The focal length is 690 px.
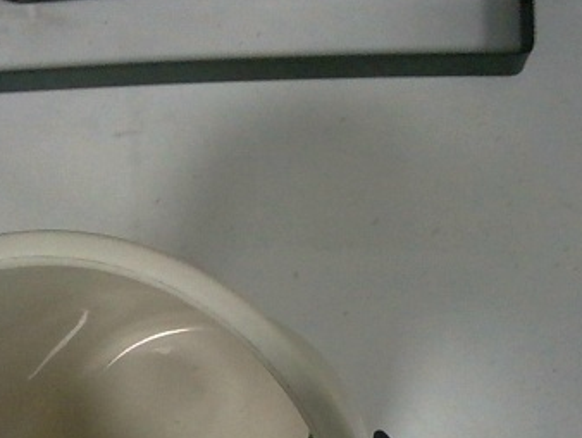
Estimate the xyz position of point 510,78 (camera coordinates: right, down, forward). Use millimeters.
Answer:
(71, -45, 230)

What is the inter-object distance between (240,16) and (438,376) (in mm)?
135

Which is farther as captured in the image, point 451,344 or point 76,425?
point 451,344

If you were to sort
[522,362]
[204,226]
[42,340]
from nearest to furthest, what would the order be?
[42,340], [522,362], [204,226]

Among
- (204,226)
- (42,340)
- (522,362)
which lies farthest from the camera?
(204,226)

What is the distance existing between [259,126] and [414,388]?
0.099m

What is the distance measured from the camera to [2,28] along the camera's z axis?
246 mm

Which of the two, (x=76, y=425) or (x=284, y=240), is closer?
(x=76, y=425)

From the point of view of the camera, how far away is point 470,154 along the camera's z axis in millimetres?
224

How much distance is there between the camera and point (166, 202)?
0.228 m

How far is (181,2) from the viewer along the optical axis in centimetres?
24.1

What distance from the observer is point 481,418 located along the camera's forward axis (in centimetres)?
20.1

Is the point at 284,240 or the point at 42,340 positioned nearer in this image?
the point at 42,340

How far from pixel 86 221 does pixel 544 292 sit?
0.148m

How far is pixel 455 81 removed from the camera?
0.231m

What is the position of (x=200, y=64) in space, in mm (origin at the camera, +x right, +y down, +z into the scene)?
(-30, -50, 232)

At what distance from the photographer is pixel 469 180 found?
221 mm

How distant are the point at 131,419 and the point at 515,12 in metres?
0.174

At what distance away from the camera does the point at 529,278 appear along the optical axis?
0.693 ft

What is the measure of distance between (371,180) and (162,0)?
0.095m

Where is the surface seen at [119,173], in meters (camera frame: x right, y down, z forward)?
(-0.058, -0.015, 0.232)

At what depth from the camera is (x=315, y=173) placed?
22.6 cm

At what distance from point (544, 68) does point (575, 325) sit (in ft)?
0.274
